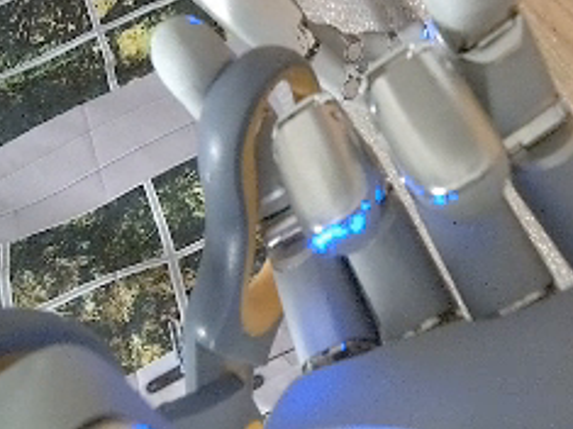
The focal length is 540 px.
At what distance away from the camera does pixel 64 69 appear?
86.5 cm

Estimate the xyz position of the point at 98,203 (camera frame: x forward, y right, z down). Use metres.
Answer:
(0.766, -0.253, -0.016)

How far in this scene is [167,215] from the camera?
0.741 m

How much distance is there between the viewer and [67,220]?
76.1 centimetres

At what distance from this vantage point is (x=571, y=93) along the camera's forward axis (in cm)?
25.4

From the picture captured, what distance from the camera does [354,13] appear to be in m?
0.486

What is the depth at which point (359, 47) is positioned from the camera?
0.369m

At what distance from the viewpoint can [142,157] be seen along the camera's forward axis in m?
0.778

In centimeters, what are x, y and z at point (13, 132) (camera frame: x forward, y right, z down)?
(83.6, -40.0, -11.3)

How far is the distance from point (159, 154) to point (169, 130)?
0.118 ft

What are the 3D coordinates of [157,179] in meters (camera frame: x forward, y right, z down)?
(0.762, -0.174, -0.046)

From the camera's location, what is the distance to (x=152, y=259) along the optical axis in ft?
2.341

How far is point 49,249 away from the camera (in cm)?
74.0
